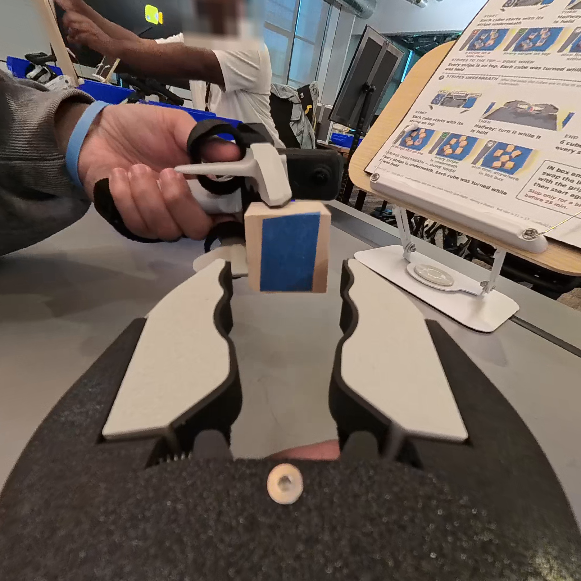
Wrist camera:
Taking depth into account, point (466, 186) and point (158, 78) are 117 cm apart.
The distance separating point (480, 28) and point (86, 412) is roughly 58 cm.
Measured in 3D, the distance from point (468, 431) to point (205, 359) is 6 cm.
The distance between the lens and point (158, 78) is 103 cm.
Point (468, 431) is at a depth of 6 cm.
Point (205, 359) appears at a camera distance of 8 cm.
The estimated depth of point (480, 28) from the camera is 38 cm.
